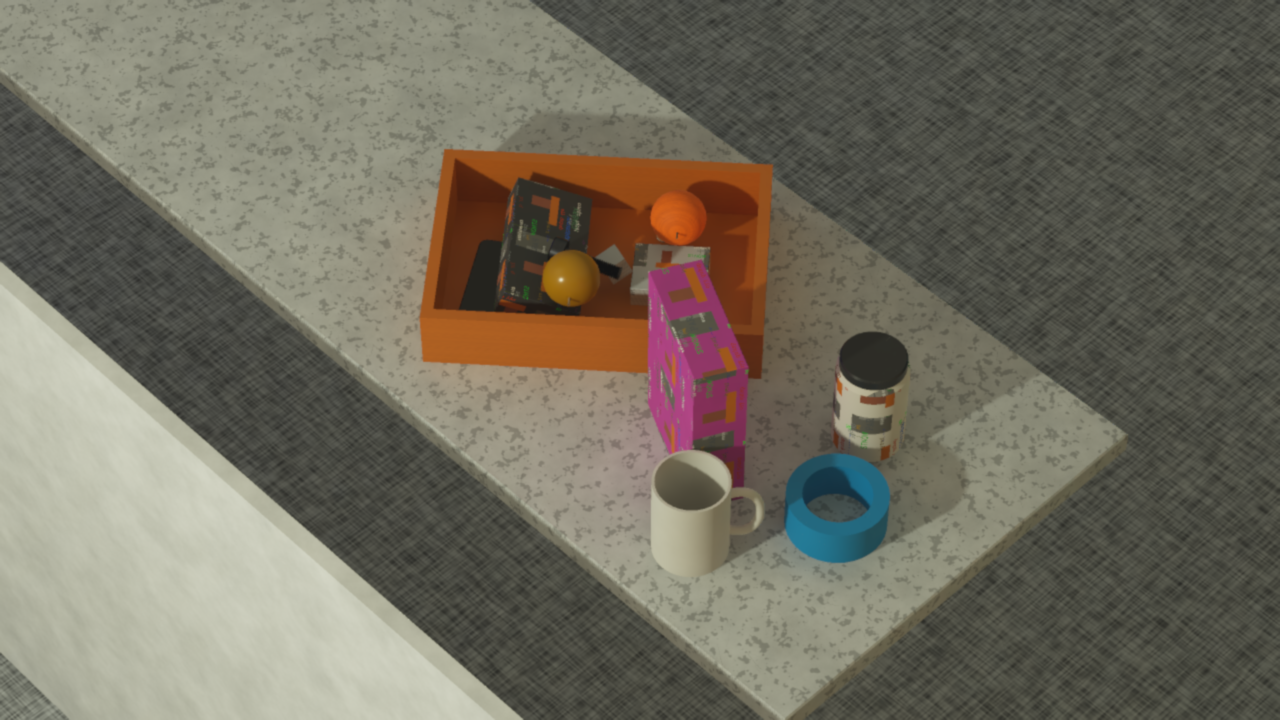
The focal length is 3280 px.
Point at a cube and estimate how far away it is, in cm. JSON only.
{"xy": [616, 260], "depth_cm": 370.5}
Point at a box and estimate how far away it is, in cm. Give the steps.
Location: (695, 368)
Edge pixels: (698, 260), (698, 450)
Span in pixels = 450 - 260 = 190 px
Physical span ≈ 20.1 cm
Distance from the camera = focal length * physical span / span in pixels = 3280 * 20.1 / 190 = 347.0 cm
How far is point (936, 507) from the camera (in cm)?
354.1
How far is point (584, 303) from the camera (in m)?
3.654
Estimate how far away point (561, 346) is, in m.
3.639
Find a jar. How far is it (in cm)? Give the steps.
Location: (870, 396)
Edge pixels: (864, 459), (876, 332)
Span in pixels = sqrt((876 - 864)^2 + (459 - 332)^2) = 128 px
Physical span ≈ 14.5 cm
Distance from the camera = focal length * physical span / span in pixels = 3280 * 14.5 / 128 = 371.6 cm
